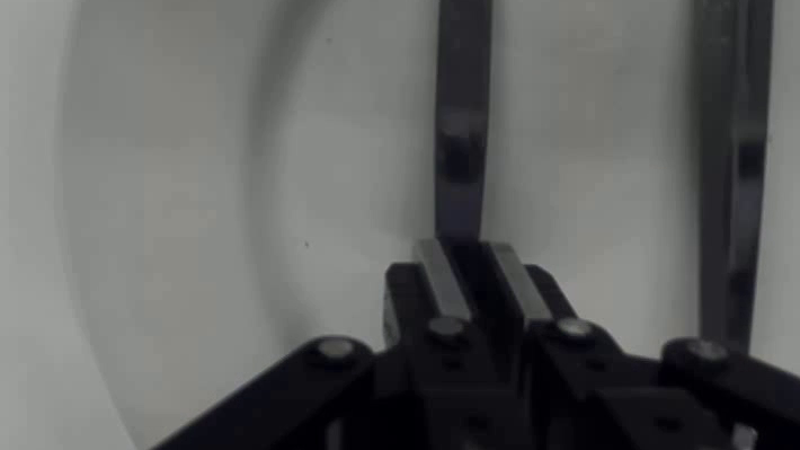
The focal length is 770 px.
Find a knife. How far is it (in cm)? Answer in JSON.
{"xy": [465, 20], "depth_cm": 17.3}
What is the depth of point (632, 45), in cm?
17.2
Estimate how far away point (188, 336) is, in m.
0.185
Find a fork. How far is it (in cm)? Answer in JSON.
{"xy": [741, 20], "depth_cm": 16.6}
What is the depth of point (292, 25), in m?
0.177
